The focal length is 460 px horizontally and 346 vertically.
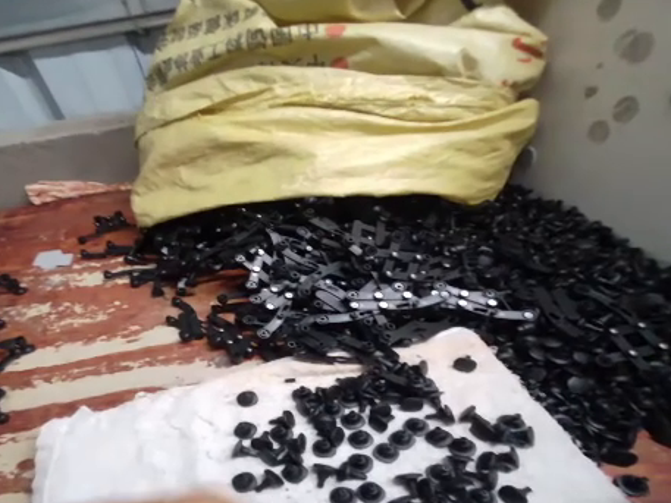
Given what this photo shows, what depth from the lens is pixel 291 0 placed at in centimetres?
49.1

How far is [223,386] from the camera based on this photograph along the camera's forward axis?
328 millimetres

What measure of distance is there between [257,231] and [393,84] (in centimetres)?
21.4

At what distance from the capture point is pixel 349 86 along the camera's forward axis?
1.550ft

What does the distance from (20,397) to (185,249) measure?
247 millimetres

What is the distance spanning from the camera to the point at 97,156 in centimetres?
71.1

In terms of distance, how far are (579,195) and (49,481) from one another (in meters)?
0.572

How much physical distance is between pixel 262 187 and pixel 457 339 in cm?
25.2

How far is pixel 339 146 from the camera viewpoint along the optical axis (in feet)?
1.488

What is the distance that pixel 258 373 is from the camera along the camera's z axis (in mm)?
339

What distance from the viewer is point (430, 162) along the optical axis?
47.2cm

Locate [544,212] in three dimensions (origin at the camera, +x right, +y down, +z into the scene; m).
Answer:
(0.205, -0.046, 0.540)

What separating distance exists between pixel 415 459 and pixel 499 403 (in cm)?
7.9

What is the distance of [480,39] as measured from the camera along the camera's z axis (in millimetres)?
476

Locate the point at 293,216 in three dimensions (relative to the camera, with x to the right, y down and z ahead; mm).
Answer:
(-43, -42, 449)

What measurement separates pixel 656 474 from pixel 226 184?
0.444m

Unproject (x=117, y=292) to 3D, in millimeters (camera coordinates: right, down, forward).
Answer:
(-246, 59, 479)

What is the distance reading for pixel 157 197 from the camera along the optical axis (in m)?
0.504
